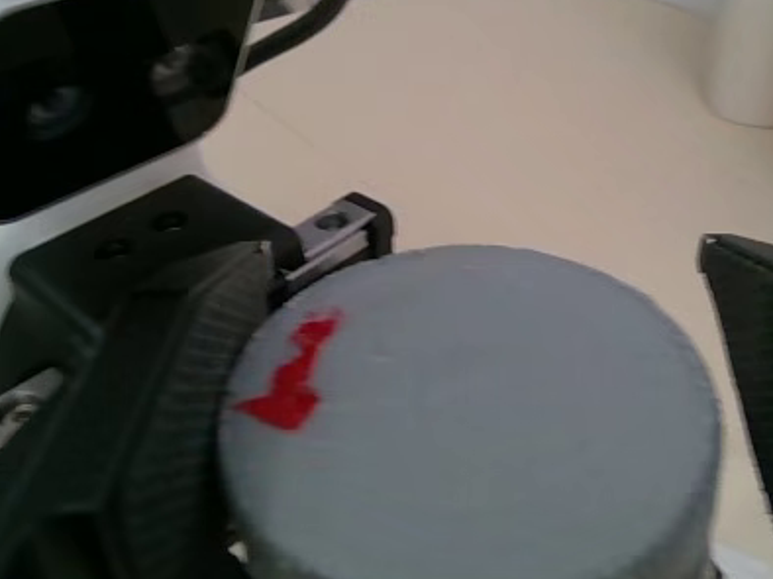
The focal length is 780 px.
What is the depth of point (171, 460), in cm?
6.5
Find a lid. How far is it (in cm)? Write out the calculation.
Location: (481, 409)
Endpoints: (220, 463), (721, 463)
Size in the image = 721 - 220 = 501 px
Actual size: about 4.6 cm
Depth = focal length * actual size / size in the image = 780 * 4.6 / 501 = 7.2 cm
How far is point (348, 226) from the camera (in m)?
0.15
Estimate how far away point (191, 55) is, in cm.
11.5
